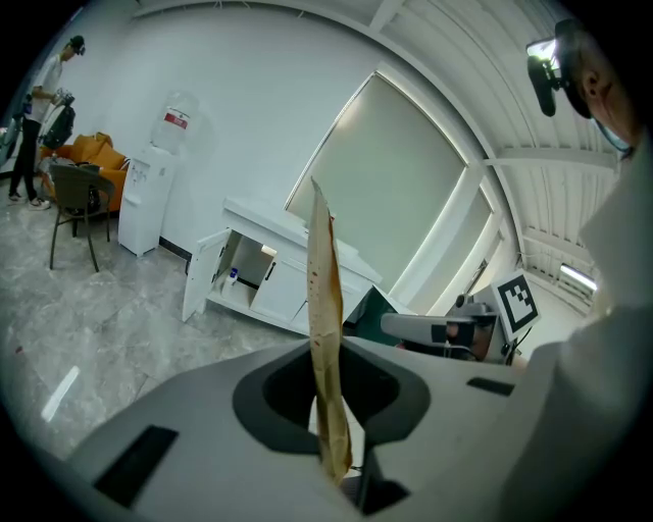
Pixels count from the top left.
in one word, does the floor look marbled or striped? marbled
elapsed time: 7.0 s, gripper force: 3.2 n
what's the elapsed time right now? the elapsed time is 7.0 s.
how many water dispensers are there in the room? just one
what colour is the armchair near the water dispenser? the armchair is orange.
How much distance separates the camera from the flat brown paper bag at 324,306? 0.10 meters from the camera.
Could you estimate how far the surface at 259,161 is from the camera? 1.01 meters.
